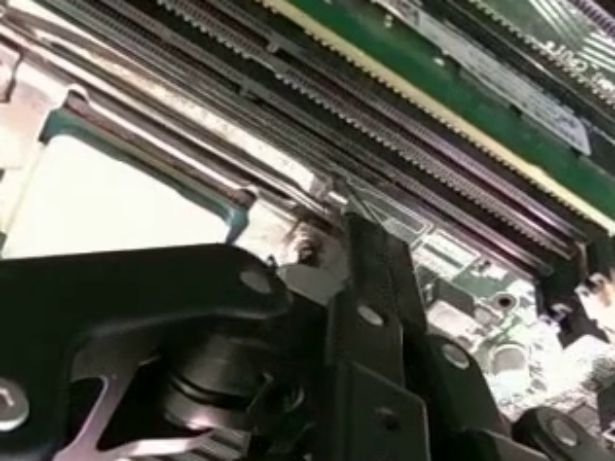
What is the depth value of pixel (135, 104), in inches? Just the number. 5.7
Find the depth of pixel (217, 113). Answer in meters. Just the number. 0.144
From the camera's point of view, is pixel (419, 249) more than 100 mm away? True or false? true
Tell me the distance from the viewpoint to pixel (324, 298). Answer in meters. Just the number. 0.124
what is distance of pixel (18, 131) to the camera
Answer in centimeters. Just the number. 14.7
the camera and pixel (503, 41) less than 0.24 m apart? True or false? true
